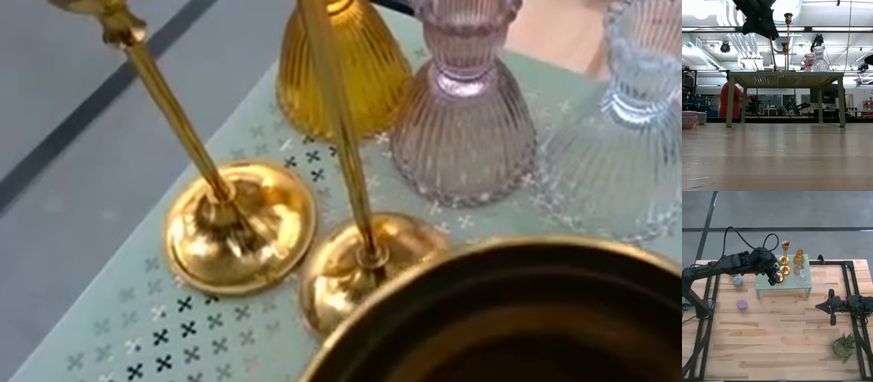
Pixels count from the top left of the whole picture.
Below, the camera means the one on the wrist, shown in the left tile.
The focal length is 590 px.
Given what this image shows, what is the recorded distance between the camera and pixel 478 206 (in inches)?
10.14

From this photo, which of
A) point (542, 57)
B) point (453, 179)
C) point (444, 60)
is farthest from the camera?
point (542, 57)

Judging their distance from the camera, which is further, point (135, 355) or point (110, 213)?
point (110, 213)

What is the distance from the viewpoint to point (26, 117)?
1.750 meters

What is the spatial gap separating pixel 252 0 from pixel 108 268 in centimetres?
169.3

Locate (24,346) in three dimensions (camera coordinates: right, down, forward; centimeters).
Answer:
(-68.5, 34.4, 138.1)

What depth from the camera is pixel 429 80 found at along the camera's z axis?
23.6 centimetres

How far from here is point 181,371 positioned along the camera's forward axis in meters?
0.239

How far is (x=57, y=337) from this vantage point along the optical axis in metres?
0.255

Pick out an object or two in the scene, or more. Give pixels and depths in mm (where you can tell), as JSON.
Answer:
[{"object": "amber ribbed holder", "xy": [335, 40]}, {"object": "clear ribbed holder", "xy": [633, 120]}, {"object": "pink ribbed holder", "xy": [464, 104], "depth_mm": 234}]

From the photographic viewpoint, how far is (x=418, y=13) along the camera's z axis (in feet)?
0.666

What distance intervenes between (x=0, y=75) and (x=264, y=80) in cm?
180.6

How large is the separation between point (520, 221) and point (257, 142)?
0.129 meters

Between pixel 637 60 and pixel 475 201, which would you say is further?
pixel 475 201

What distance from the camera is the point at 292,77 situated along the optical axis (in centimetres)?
28.3

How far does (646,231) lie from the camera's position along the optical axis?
0.234m

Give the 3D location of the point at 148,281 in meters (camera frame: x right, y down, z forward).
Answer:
(-0.080, 0.039, 0.263)

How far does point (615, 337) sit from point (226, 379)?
0.192m
